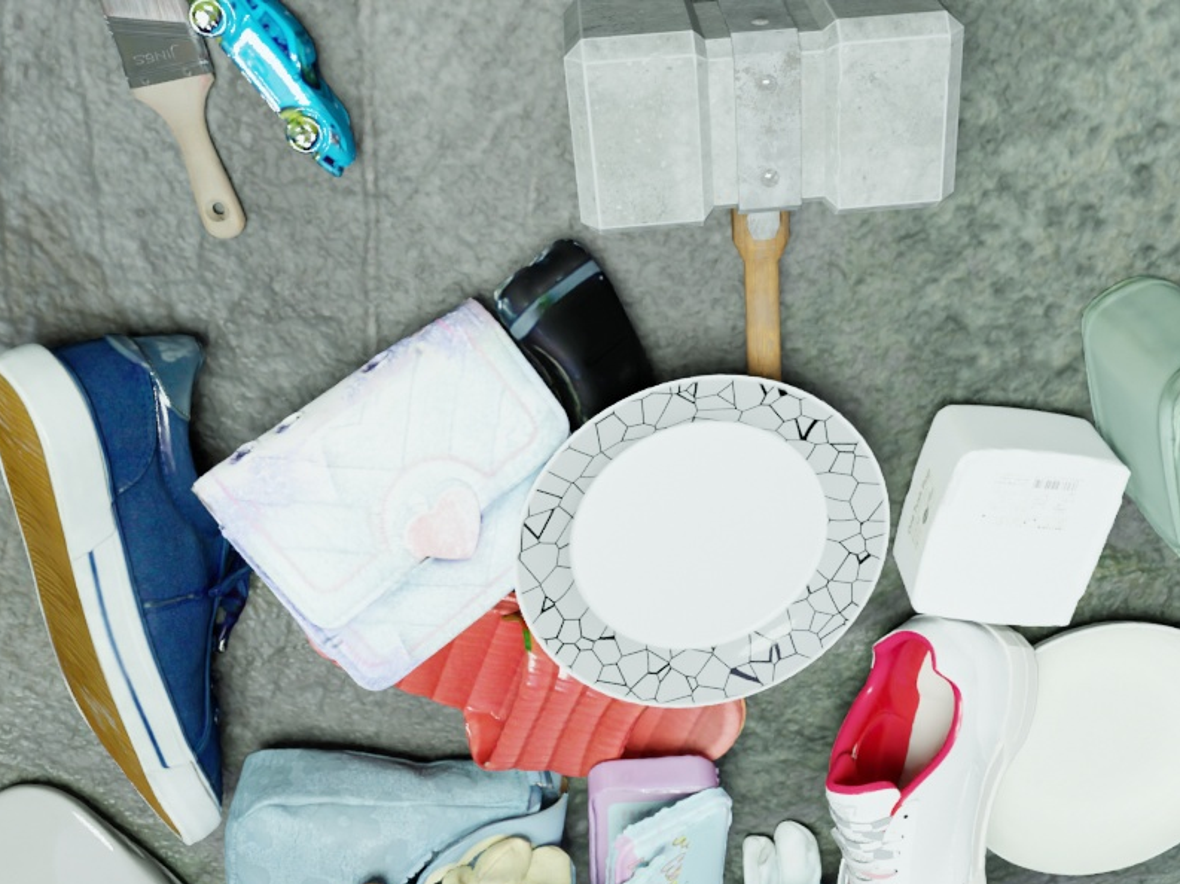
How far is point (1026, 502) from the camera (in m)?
0.690
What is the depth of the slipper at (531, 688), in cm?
73.7
